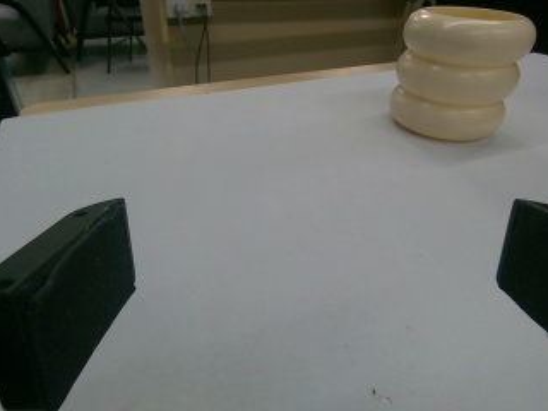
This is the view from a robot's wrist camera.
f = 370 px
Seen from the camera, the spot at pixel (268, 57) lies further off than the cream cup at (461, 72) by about 1364 mm.
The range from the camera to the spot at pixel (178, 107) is 394 mm.
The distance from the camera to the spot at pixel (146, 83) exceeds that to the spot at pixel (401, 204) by 2441 mm.
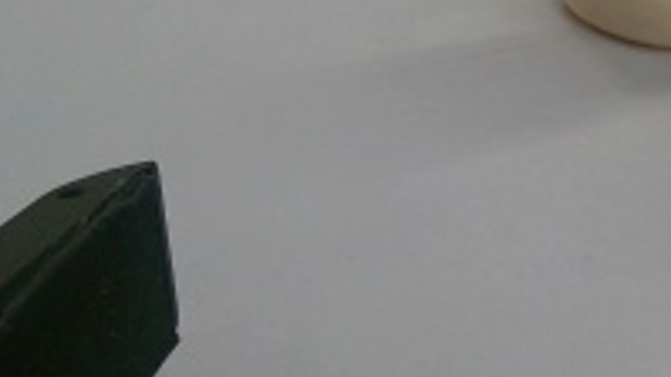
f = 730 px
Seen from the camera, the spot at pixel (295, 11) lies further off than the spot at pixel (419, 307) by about 157 mm.
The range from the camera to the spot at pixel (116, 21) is 355 mm.
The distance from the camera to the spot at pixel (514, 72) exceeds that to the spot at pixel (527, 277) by 105 mm.
